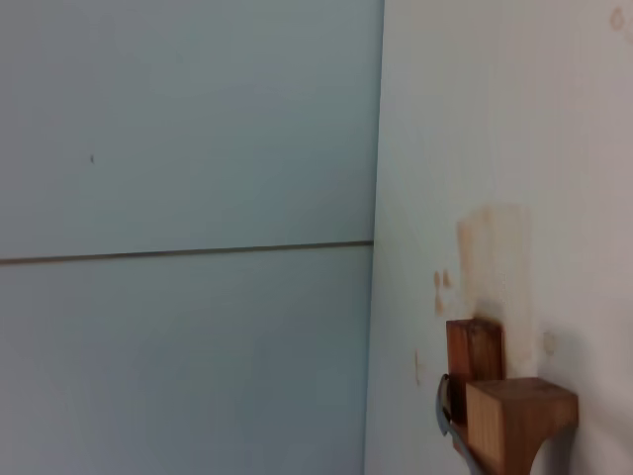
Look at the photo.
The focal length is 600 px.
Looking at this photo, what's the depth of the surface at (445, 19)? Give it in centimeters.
Maybe 33 cm.

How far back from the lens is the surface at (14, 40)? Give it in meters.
The depth is 0.46 m.

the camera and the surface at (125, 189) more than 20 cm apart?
Yes.

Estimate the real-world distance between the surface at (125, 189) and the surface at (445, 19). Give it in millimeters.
Roughly 292 mm.

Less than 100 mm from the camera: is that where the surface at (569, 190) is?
No.

